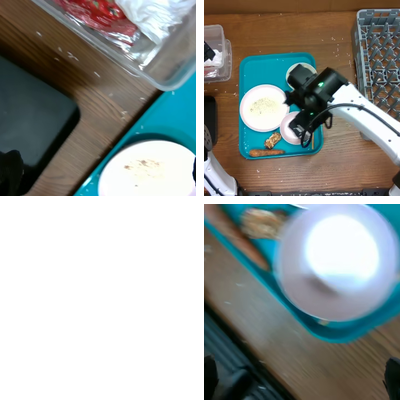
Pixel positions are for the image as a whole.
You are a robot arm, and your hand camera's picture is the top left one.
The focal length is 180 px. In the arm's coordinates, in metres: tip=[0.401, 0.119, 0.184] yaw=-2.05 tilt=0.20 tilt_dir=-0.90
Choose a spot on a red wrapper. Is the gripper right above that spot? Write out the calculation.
Red wrapper: at (91, 10)
Going straight down, the gripper lands at: (97, 85)
Offset right in the image: about -0.008 m
Offset up in the image: about 0.102 m
Image right, in the arm's axes = (cos(yaw), sin(yaw)) = (cos(-2.05), sin(-2.05)) = (-0.461, -0.887)
Image up, in the arm's axes = (-sin(yaw), cos(yaw)) = (0.887, -0.461)
Move = offset right * image right + offset up * image up = -0.008 * (-0.461, -0.887) + 0.102 * (0.887, -0.461) = (0.094, -0.040) m
New position = tip + move = (0.401, 0.119) + (0.094, -0.040) = (0.495, 0.079) m
Distance to move = sqrt(0.094^2 + (-0.040)^2) = 0.102 m
Lined up (within 0.02 m)? 0.102 >= 0.02, so no
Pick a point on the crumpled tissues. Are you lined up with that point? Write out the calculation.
Crumpled tissues: at (160, 13)
Going straight down, the gripper lands at: (97, 85)
Offset right in the image: about 0.076 m
Offset up in the image: about 0.099 m
Image right, in the arm's axes = (cos(yaw), sin(yaw)) = (cos(-2.05), sin(-2.05)) = (-0.461, -0.887)
Image up, in the arm's axes = (-sin(yaw), cos(yaw)) = (0.887, -0.461)
Move = offset right * image right + offset up * image up = 0.076 * (-0.461, -0.887) + 0.099 * (0.887, -0.461) = (0.053, -0.113) m
New position = tip + move = (0.401, 0.119) + (0.053, -0.113) = (0.454, 0.006) m
Distance to move = sqrt(0.053^2 + (-0.113)^2) = 0.125 m
Lined up (within 0.02 m)? 0.125 >= 0.02, so no
